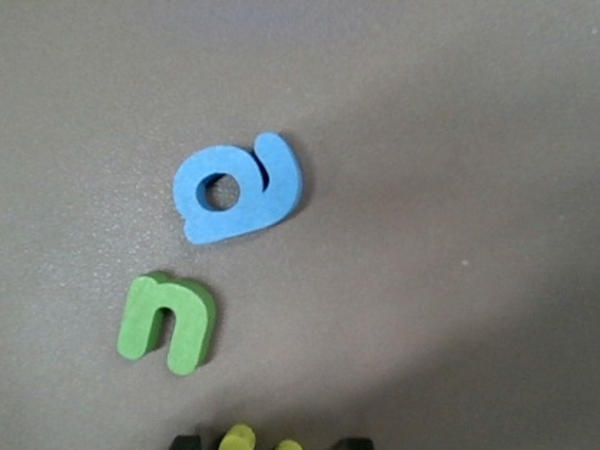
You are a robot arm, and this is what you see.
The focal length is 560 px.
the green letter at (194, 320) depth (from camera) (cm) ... 14.8
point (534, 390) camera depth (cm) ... 14.6
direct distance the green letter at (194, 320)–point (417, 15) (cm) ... 9.9
